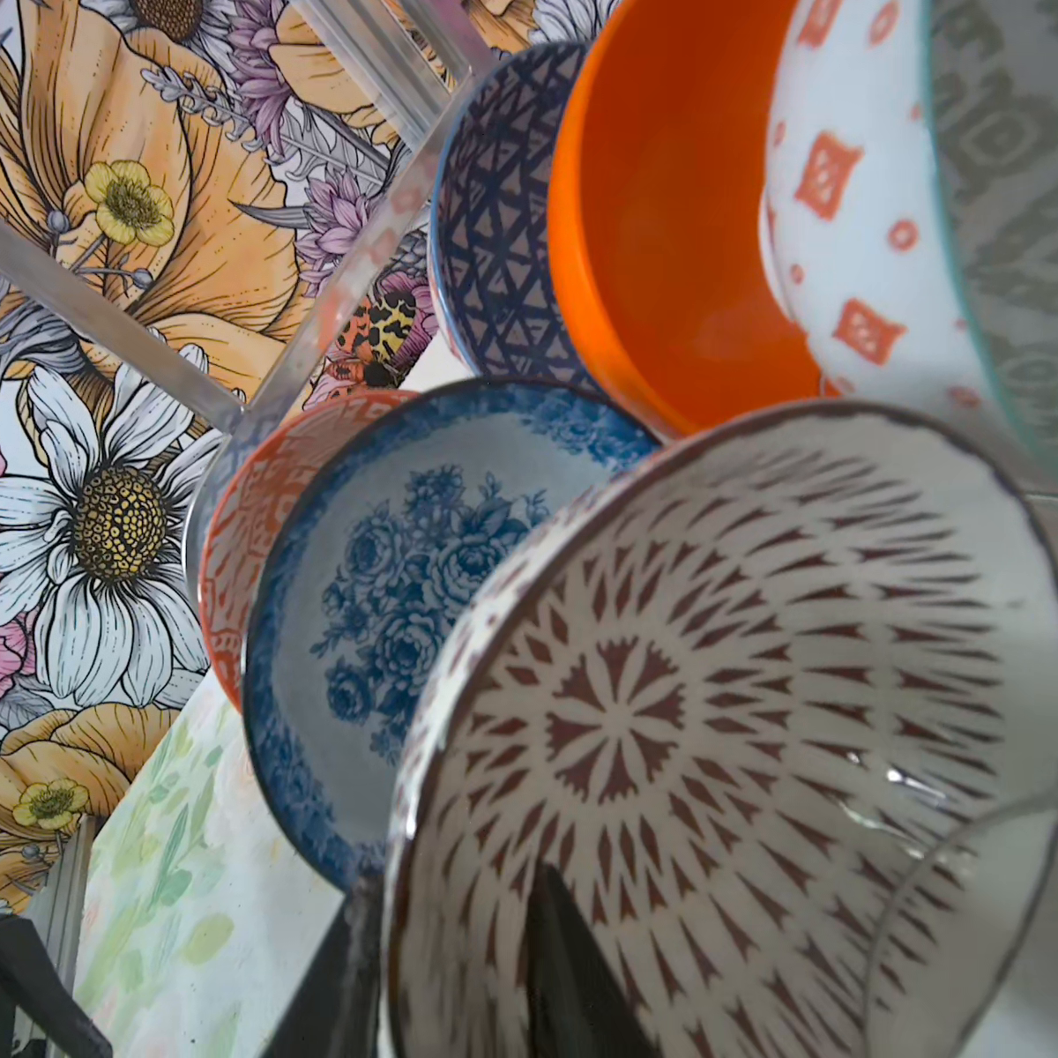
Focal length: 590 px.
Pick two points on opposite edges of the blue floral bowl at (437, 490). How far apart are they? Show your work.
Actual size ≈ 9.8 cm
Edge pixels: (264, 795), (538, 383)
Size in the image = √((538 − 264)² + (795 − 383)²) = 495 px
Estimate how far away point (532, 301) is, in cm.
18.8
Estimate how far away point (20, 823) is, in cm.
60.4
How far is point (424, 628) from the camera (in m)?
0.18
